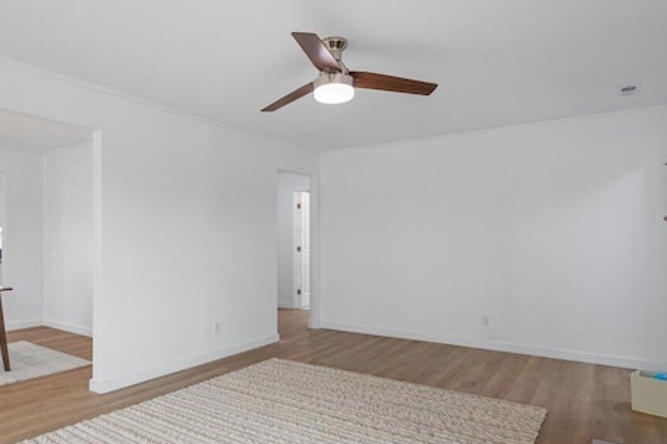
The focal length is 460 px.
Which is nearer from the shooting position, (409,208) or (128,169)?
(128,169)

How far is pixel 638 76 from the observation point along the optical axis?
372 centimetres

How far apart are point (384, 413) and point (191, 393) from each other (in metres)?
1.52

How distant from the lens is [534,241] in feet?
16.6

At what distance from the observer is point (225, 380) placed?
3.84 meters

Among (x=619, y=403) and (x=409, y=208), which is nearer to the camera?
(x=619, y=403)

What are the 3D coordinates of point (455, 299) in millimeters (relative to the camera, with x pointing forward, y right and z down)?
(5438, 1395, 916)

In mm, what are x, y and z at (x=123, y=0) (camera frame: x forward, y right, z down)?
(2320, -1086, -1139)

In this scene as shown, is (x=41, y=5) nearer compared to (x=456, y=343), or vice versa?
(x=41, y=5)

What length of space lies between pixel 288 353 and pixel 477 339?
2149mm

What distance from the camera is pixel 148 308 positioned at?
12.8 ft

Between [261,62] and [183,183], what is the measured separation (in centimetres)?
167

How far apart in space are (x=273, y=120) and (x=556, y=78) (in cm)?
252

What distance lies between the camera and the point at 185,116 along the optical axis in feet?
14.3

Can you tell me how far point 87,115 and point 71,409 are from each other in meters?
2.25

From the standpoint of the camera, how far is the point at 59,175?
6.05m

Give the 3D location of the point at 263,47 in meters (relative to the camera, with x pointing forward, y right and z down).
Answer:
(2.95, -0.46, -1.11)

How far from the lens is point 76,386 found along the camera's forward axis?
3591mm

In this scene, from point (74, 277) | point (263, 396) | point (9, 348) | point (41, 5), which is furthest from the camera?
point (74, 277)

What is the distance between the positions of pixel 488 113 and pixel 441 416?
2.93 metres

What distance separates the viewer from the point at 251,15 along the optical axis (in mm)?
2530

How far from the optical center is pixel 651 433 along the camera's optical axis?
3.04 meters

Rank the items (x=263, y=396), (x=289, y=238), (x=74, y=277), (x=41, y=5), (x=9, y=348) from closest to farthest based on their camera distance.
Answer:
(x=41, y=5) → (x=263, y=396) → (x=9, y=348) → (x=74, y=277) → (x=289, y=238)
